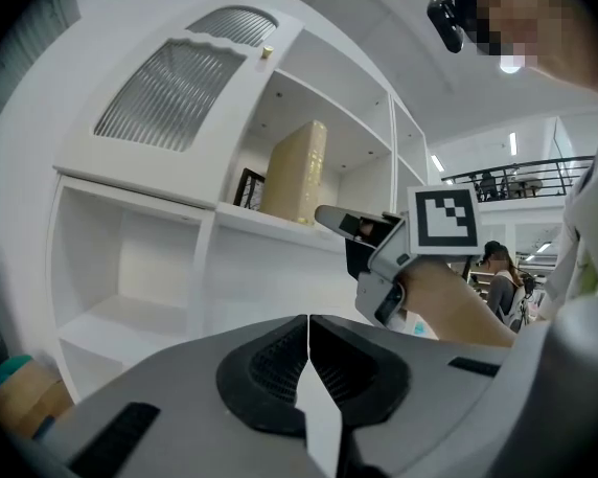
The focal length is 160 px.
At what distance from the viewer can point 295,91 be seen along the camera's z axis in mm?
285

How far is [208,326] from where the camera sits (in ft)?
1.289

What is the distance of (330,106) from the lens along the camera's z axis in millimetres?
309

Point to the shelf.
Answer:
(275, 228)

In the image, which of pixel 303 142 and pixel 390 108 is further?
pixel 390 108

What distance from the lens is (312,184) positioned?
0.936 feet

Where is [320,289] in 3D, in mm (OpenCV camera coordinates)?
(79, 187, 568)

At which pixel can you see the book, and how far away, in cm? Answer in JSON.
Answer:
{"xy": [294, 173], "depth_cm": 31.0}

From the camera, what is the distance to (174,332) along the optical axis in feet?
1.116

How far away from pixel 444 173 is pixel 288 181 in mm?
6033

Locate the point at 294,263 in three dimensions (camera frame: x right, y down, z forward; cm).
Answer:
(-1.6, 8.0, 51.9)

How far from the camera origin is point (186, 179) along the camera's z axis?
0.573ft

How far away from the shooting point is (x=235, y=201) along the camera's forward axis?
40.0cm

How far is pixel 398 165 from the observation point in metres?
0.455

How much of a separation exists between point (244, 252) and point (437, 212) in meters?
0.442

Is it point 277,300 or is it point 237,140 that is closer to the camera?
point 237,140

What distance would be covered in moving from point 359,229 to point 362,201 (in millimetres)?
370

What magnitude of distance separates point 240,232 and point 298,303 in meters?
0.305

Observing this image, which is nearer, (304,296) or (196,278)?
(196,278)
